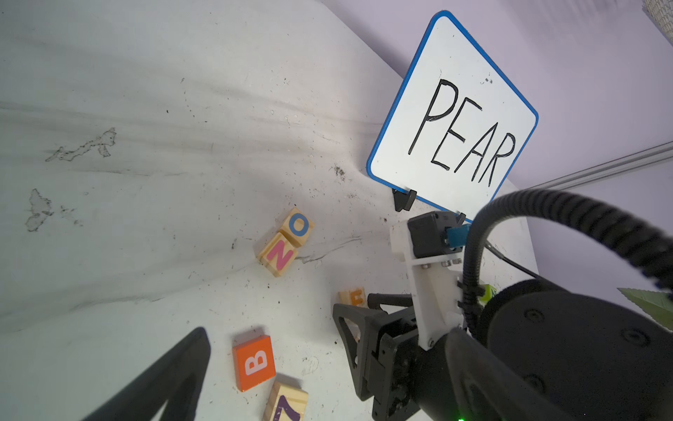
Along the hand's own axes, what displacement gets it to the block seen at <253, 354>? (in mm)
64 mm left, 101 mm down and 61 mm forward, relative to the hand.

